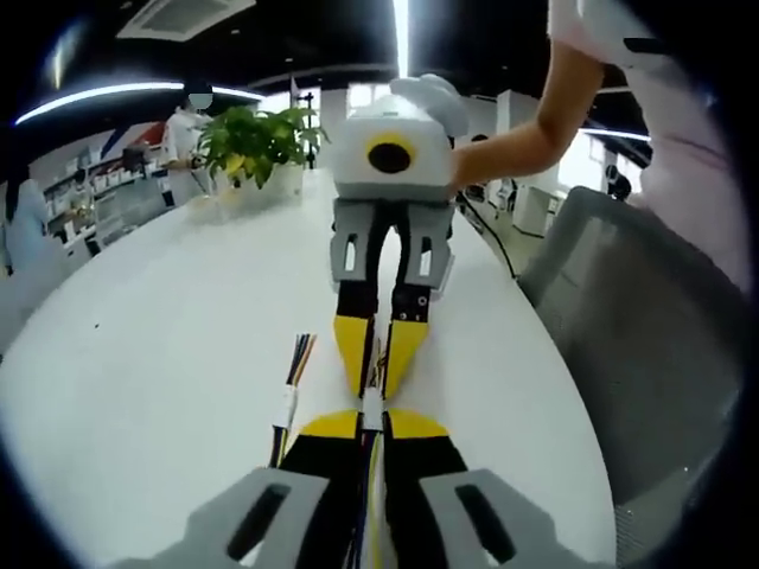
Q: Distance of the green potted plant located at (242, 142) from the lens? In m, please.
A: 0.483 m
